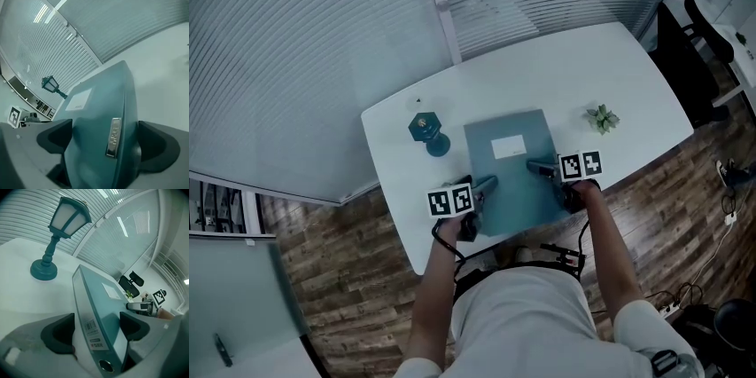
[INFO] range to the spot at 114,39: 33.8 centimetres
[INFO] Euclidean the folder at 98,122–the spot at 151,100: 11.4 centimetres
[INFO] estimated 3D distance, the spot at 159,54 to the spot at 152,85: 14.1 centimetres
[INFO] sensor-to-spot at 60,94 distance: 33.6 centimetres
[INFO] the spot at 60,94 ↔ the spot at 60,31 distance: 44.3 centimetres
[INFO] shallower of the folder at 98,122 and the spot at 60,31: The folder at 98,122
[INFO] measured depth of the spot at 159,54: 14.3 centimetres
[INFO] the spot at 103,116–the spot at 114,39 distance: 46.8 centimetres
